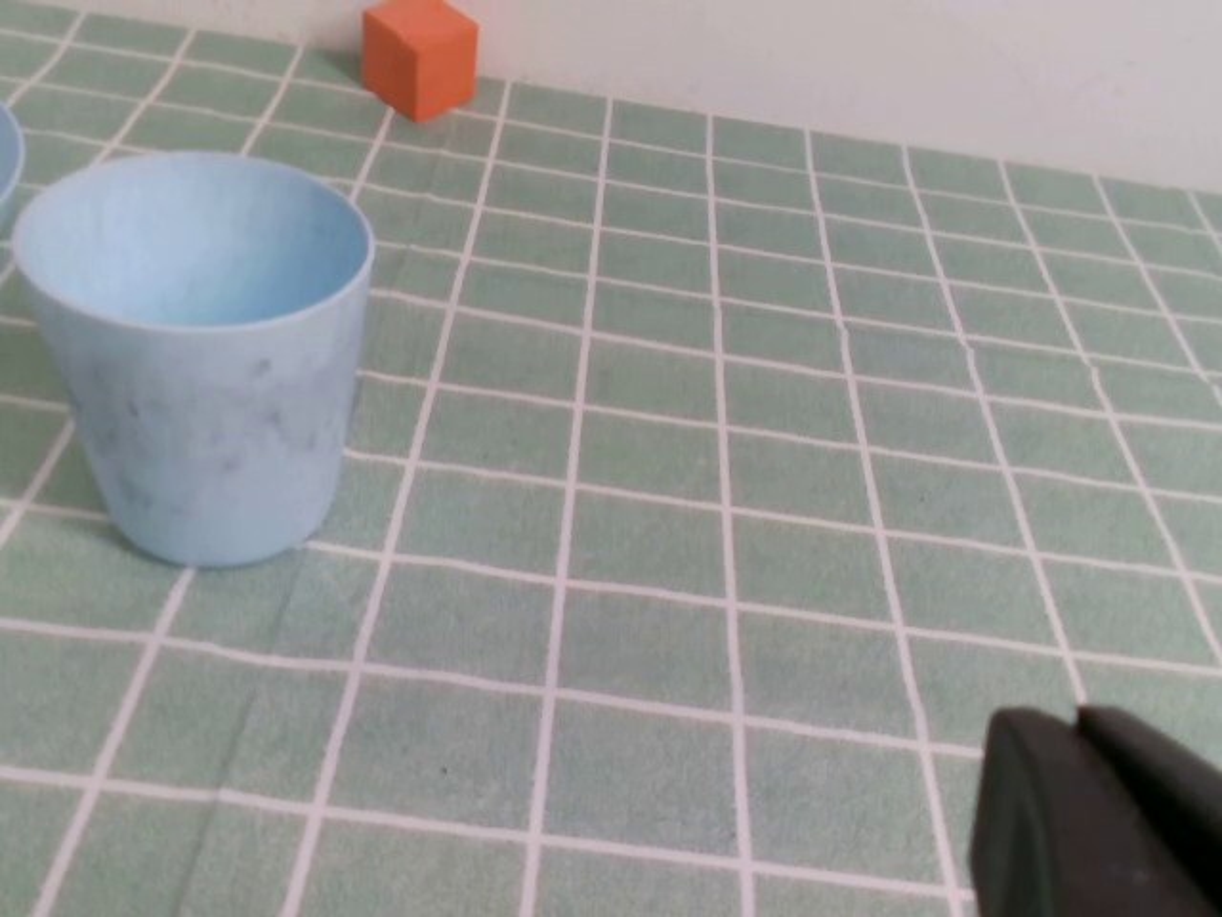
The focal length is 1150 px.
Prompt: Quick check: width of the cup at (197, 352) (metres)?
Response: About 0.073 metres.

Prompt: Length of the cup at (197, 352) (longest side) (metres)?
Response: Maybe 0.109 metres.

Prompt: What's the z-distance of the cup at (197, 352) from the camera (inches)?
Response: Maybe 10.2 inches.

